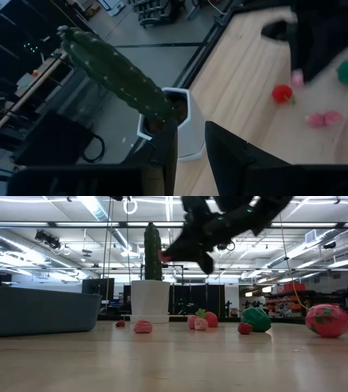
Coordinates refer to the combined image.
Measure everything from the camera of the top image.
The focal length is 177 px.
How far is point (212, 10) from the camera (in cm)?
254.2
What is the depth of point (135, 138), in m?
1.829
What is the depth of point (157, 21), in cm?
311.1
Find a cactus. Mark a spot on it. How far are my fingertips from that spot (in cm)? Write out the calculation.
Where the fingertips would meet: pixel (191, 130), depth ≈ 11.0 cm
Cactus: pixel (114, 71), depth ≈ 26.1 cm
Ahead = object depth - fingertip depth = 26.1 - 11.0 = 15.1 cm
Right of the fingertips ≈ -9.9 cm
Down from the fingertips ≈ -6.0 cm
Total distance = √(ahead² + right² + down²) = √(15.1² + (-9.9)² + (-6.0)²) = 19.0 cm
